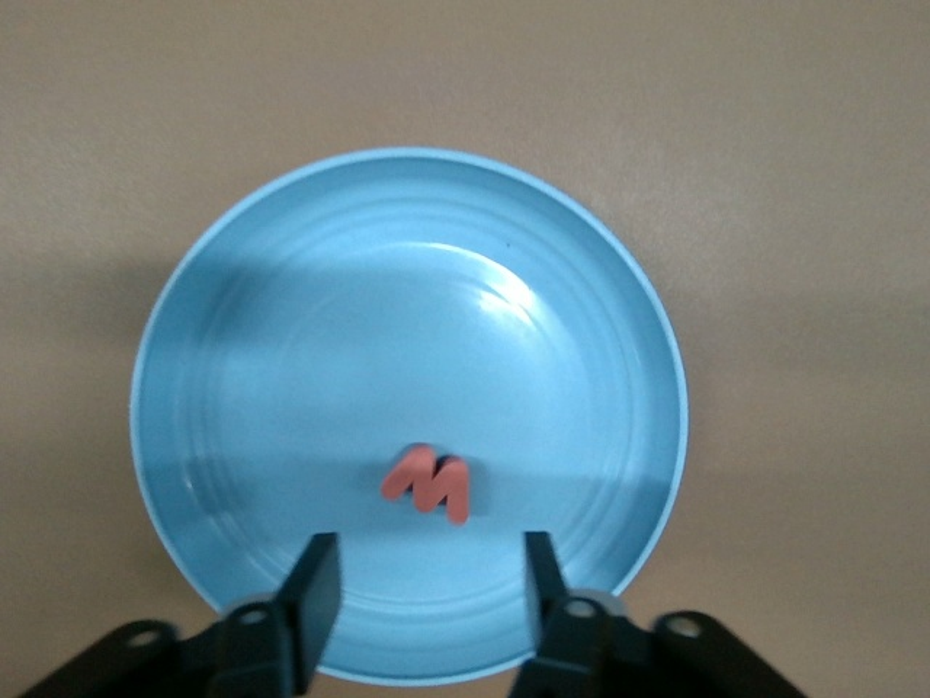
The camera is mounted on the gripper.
What move, in m along the camera axes (x forward, y left, z up), would bring the gripper's fingertips exactly to the pink zigzag letter? -> (0.053, 0.010, 0.013)
